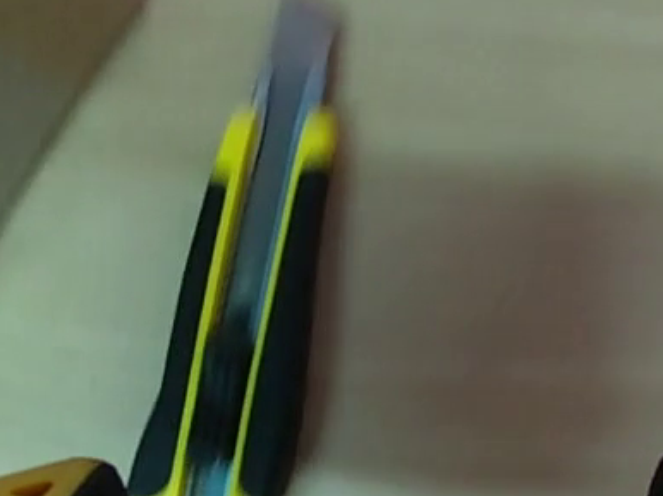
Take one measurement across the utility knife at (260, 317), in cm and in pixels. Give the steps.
Actual span ≈ 3.4 cm
Endpoints: (179, 296), (312, 331)
Span in pixels = √((312 - 179)² + (331 - 296)²) = 138 px
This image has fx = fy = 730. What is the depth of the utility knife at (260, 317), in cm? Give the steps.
Distance from the camera = focal length × actual span / span in pixels = 730 × 3.4 / 138 = 18.0 cm
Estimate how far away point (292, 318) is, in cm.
17.1
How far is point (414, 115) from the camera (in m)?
0.20
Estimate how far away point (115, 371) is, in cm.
18.3
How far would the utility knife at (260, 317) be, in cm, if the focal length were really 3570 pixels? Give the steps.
Distance from the camera = focal length × actual span / span in pixels = 3570 × 3.4 / 138 = 88.0 cm
